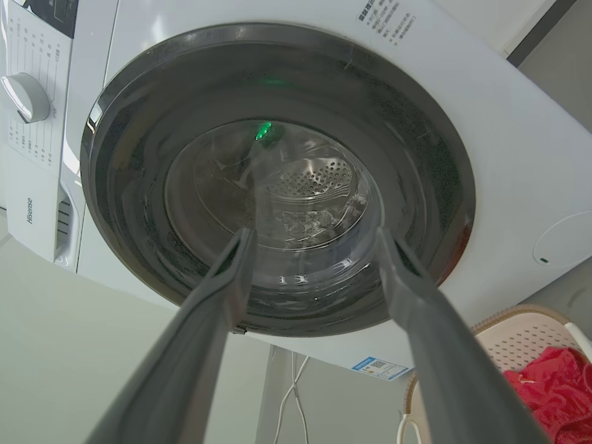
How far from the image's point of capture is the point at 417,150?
30.8 centimetres

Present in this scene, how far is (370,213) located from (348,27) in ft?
0.758

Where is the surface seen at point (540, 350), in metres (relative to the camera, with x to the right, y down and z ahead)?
(0.380, 0.201, 0.448)

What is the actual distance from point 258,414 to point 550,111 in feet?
4.583

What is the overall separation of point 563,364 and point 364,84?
1.570ft

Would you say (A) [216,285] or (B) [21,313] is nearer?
(A) [216,285]

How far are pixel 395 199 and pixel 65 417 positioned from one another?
46.75 inches

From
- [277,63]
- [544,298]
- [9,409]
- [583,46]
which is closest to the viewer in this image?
[277,63]

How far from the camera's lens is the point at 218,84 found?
28.8 centimetres

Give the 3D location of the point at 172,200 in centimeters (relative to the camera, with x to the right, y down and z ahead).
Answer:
(-16.9, -3.1, 42.8)

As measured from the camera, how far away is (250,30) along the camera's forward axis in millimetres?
249

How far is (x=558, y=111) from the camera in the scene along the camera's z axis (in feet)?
1.026

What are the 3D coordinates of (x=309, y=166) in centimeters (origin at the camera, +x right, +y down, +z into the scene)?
(1.8, -7.9, 42.6)

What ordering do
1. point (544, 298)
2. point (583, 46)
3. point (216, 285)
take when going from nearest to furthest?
point (216, 285)
point (544, 298)
point (583, 46)

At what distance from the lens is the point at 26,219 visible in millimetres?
487

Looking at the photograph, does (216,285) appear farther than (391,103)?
No

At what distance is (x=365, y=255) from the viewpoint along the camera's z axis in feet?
1.493

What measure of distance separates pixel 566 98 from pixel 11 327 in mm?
1672

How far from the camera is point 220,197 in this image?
0.458 m

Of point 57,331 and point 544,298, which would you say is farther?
point 57,331

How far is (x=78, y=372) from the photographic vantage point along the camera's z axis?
1014 mm

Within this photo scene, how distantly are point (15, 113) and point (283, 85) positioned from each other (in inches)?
13.33

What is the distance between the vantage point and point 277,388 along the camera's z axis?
53.72 inches
